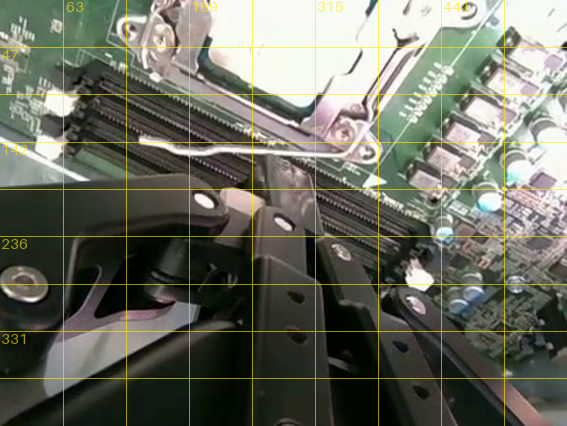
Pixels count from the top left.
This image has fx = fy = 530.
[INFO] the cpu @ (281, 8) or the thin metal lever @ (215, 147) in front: the cpu
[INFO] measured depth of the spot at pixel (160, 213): 10 centimetres
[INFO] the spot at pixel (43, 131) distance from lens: 19 centimetres
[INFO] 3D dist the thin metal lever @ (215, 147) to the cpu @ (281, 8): 6 centimetres
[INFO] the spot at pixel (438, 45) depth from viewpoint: 17 centimetres
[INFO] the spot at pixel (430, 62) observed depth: 18 centimetres
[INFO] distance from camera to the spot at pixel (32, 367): 7 centimetres
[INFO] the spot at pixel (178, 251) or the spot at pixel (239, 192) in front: the spot at pixel (178, 251)
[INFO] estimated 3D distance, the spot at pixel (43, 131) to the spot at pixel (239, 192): 10 centimetres
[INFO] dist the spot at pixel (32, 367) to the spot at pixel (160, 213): 4 centimetres
